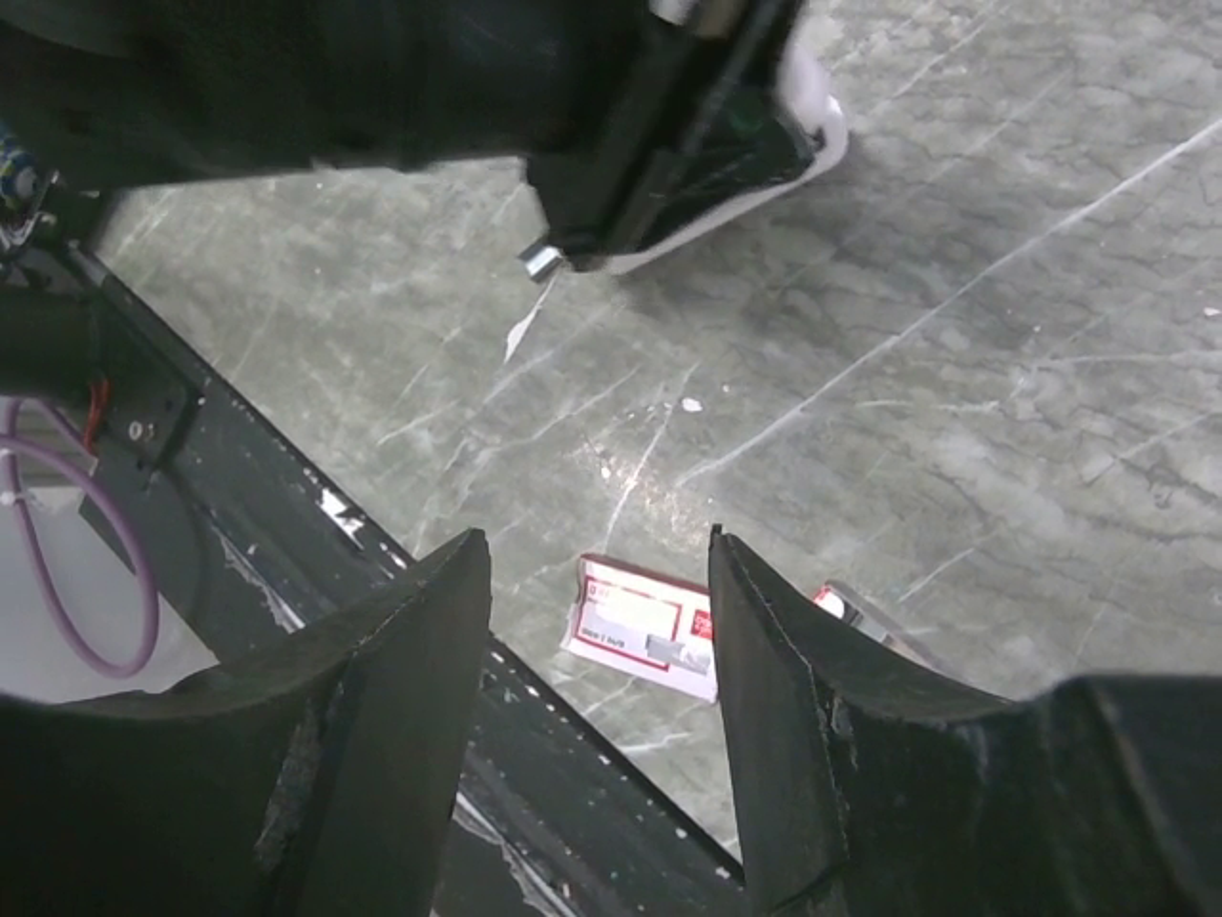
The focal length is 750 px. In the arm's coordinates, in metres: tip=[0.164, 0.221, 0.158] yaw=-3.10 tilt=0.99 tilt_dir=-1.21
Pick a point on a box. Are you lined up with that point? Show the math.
Box: at (646, 627)
Where the gripper would land, going straight down: (784, 520)
Gap right in the picture ≈ -0.051 m
Gap up in the picture ≈ -0.041 m
Picture right, in the arm's axes = (cos(yaw), sin(yaw)) = (cos(-3.10), sin(-3.10)) = (-0.999, -0.042)
Picture up, in the arm's axes = (-sin(yaw), cos(yaw)) = (0.042, -0.999)
Move = gap right * picture right + gap up * picture up = -0.051 * (-0.999, -0.042) + (-0.041) * (0.042, -0.999) = (0.049, 0.043) m
Target = tip + move = (0.164, 0.221) + (0.049, 0.043) = (0.213, 0.264) m
Distance to move = sqrt(0.049^2 + 0.043^2) = 0.065 m
Lined up (within 0.02 m)? 0.065 >= 0.02, so no
